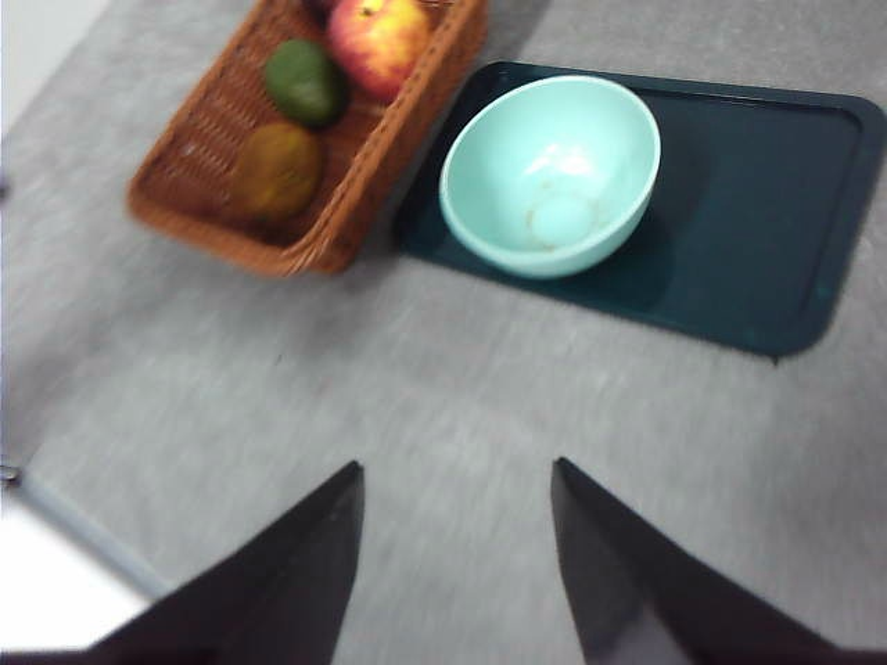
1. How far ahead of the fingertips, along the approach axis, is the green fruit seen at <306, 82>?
383mm.
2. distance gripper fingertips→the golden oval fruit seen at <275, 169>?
371mm.
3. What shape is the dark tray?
Rectangular with rounded corners
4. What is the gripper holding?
Nothing
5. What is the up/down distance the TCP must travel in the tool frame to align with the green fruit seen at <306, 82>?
Up 75mm.
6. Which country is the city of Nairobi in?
Nairobi is in Kenya.
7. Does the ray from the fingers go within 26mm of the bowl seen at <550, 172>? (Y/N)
N.
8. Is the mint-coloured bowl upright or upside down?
The bowl is upright, with its open side facing up.
